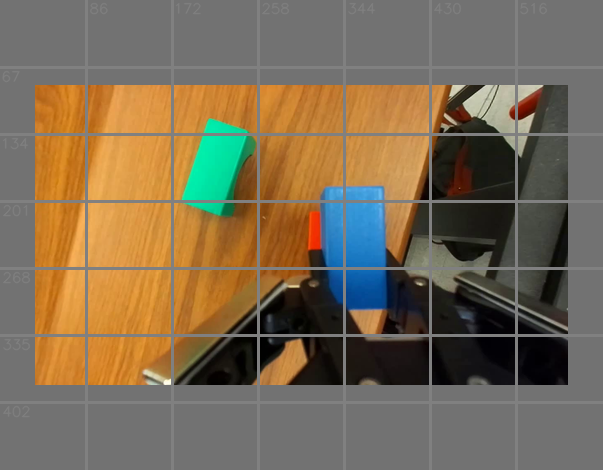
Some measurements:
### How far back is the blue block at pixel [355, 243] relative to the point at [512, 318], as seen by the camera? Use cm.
4.9

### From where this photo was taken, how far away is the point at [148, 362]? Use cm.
24.1

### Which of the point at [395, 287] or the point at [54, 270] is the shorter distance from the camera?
point at [395, 287]

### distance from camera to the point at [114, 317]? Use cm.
24.2

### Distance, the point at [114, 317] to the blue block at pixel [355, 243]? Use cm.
20.6

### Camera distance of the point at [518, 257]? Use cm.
25.7

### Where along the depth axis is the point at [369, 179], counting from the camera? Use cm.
22.9

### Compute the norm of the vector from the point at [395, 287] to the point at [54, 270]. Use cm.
26.3

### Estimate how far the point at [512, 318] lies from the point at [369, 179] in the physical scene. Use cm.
14.4

